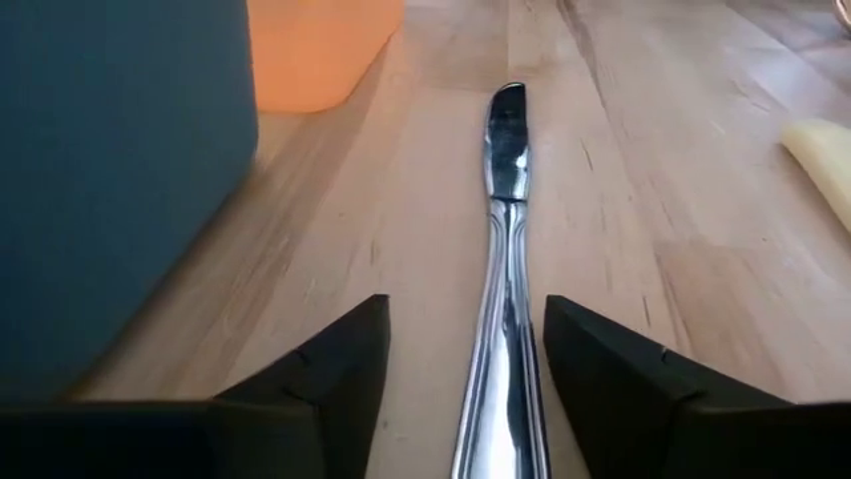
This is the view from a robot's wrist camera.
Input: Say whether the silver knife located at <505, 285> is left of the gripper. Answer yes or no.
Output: No
